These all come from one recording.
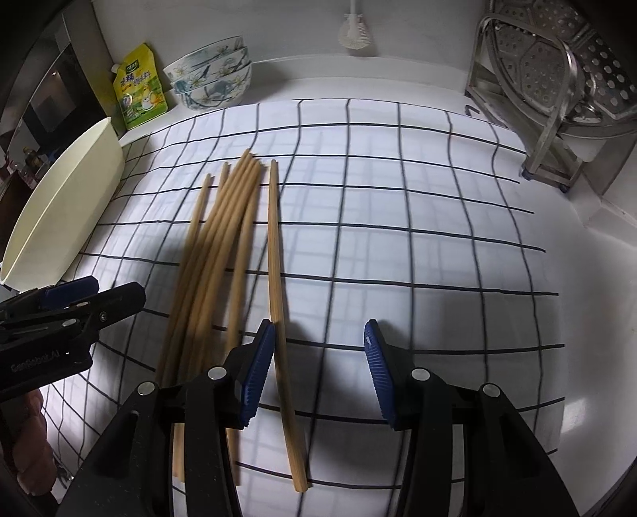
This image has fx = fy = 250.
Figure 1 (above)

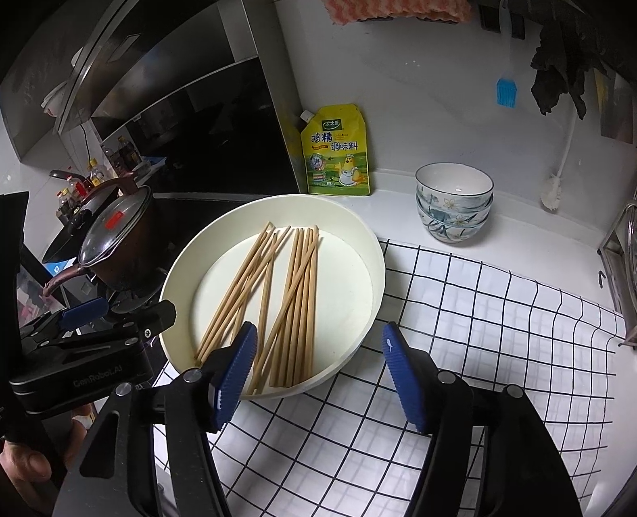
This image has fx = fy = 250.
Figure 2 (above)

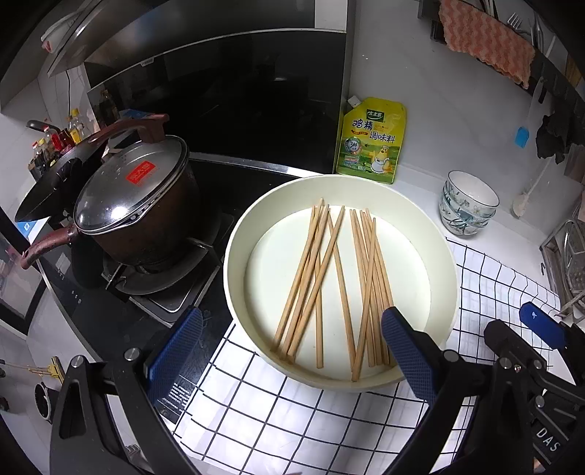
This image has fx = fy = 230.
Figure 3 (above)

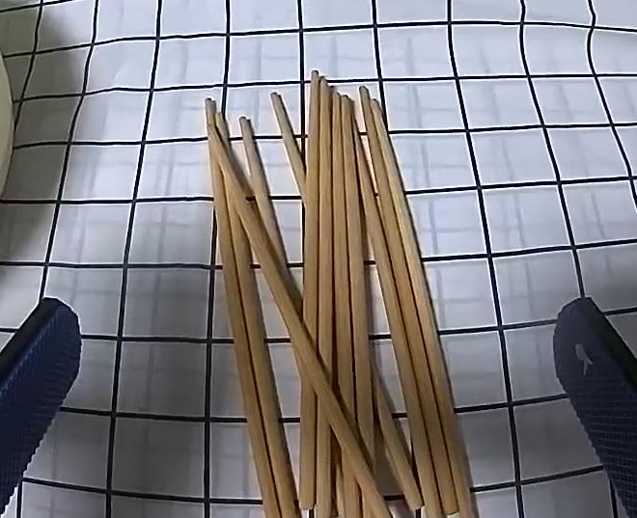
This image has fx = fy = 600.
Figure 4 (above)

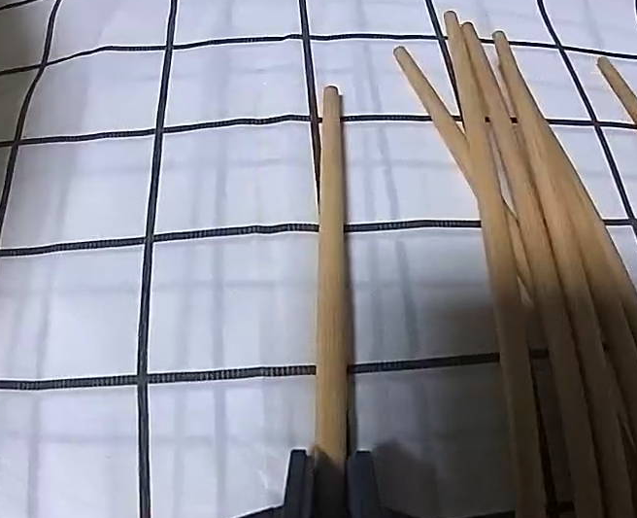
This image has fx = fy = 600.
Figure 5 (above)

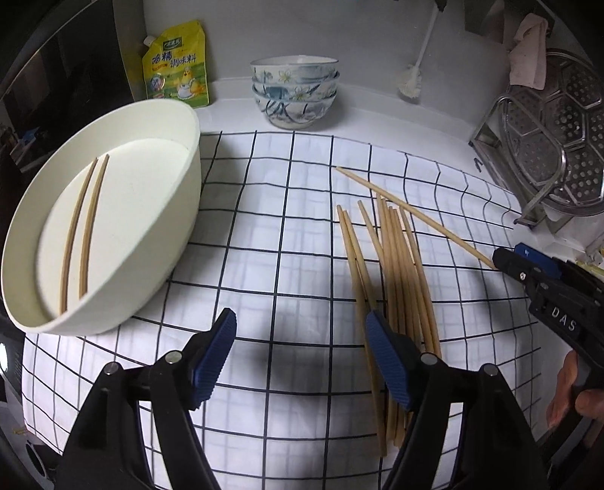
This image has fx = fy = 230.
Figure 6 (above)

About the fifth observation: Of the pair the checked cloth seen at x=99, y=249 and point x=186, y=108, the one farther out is point x=186, y=108.
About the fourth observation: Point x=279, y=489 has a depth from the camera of 10 in.
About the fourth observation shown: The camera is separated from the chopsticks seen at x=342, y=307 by 11 in.
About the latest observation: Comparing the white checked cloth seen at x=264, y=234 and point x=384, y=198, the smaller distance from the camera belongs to the white checked cloth seen at x=264, y=234.
